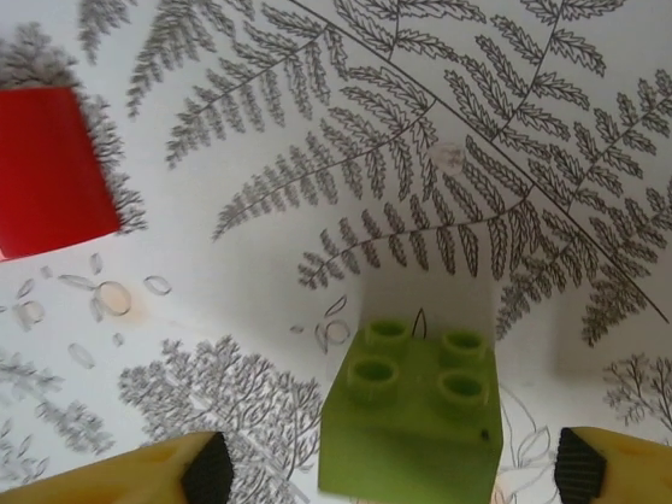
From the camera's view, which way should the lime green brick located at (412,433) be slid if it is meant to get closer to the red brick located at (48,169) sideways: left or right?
left
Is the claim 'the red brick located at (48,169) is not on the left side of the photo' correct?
no
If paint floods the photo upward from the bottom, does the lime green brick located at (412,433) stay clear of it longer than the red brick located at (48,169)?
no
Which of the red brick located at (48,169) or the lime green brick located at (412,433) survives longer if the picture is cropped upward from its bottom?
the red brick
